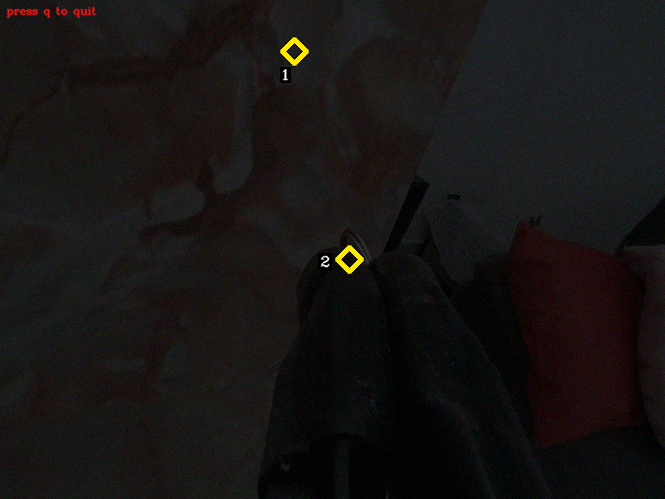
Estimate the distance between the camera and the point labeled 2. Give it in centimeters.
8.7 cm
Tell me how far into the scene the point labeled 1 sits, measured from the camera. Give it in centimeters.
21.3 cm
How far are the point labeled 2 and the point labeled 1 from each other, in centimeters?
16.3 cm
